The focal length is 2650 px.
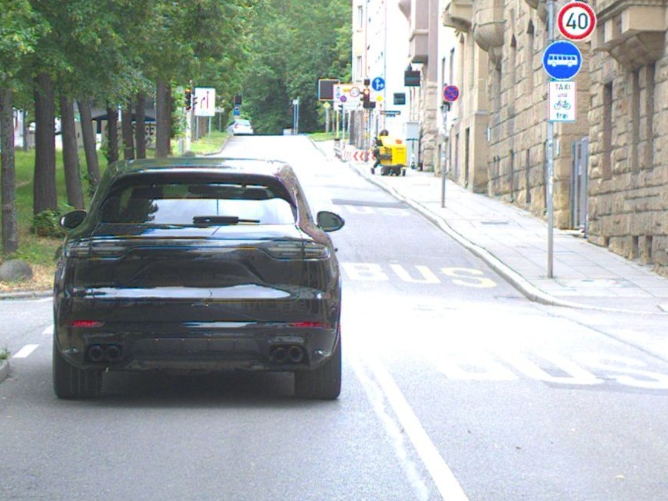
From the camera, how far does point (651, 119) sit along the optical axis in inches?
1788

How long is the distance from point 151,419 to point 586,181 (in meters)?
39.0

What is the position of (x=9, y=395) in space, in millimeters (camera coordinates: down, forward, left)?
(1012, 18565, 2278)

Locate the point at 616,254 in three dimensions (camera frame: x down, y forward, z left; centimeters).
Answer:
(7, 4615, -491)

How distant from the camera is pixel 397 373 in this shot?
21.4 metres

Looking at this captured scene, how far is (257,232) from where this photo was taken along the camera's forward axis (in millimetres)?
17100

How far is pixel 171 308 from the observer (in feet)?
55.9

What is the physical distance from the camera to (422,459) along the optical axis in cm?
1462

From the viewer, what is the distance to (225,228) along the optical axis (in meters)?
17.2

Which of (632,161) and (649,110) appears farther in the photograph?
(632,161)

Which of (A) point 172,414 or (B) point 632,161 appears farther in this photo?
(B) point 632,161

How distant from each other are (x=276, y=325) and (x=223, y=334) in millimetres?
354

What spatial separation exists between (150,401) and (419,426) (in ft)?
7.74

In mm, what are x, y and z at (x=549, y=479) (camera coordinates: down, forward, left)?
(1213, 14169, -1147)

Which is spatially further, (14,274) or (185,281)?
(14,274)

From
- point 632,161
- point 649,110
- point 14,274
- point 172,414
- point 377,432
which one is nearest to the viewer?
point 377,432

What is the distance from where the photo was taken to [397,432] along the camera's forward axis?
1644cm

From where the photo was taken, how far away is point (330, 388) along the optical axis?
17.7 meters

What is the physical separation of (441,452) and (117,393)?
3317mm

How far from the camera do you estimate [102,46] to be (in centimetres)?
3724

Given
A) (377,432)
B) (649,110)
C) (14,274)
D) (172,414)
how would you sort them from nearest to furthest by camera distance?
(377,432) → (172,414) → (14,274) → (649,110)

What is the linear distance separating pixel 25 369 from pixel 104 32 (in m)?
16.6

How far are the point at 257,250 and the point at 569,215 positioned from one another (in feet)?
135
